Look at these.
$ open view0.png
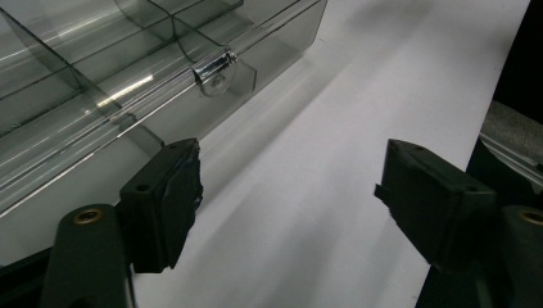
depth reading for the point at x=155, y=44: 16.6 cm.
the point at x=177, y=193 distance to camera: 7.7 cm.
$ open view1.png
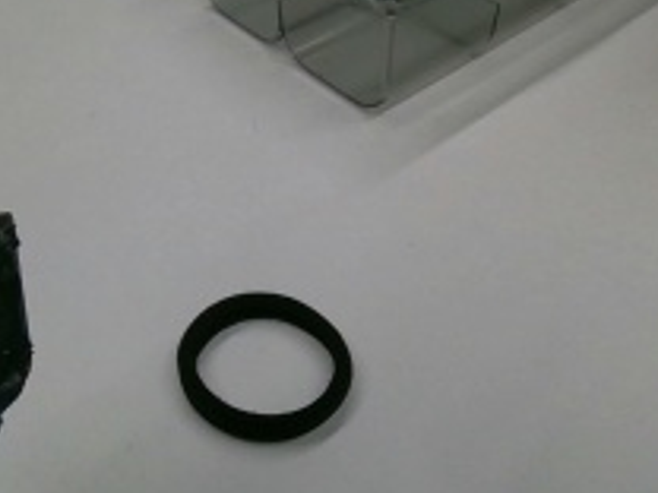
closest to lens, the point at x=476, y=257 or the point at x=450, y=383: The point at x=450, y=383.
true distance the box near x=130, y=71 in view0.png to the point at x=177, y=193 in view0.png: 11.0 cm.
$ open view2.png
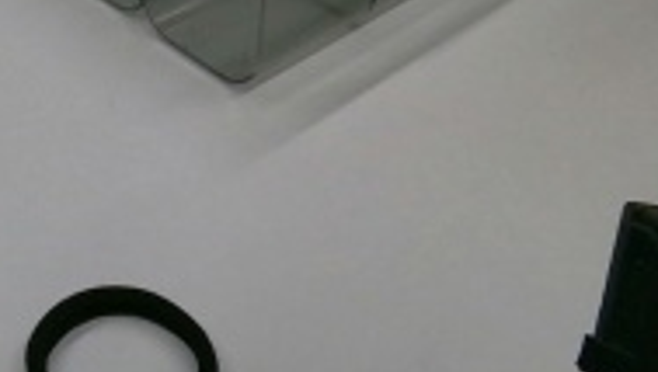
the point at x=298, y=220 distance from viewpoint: 22.5 cm.
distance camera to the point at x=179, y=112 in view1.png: 26.4 cm.
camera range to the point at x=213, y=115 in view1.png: 26.3 cm.
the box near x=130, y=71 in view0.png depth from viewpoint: 15.5 cm.
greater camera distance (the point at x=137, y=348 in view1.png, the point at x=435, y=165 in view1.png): The point at x=435, y=165 in view1.png.
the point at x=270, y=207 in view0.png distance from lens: 12.9 cm.
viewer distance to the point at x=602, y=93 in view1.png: 26.8 cm.
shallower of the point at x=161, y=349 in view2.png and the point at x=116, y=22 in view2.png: The point at x=161, y=349 in view2.png.
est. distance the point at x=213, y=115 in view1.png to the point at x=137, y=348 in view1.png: 10.5 cm.
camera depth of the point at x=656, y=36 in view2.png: 31.2 cm.
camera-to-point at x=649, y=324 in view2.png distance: 9.0 cm.
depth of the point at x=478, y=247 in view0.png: 7.0 cm.
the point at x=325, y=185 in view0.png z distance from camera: 14.0 cm.
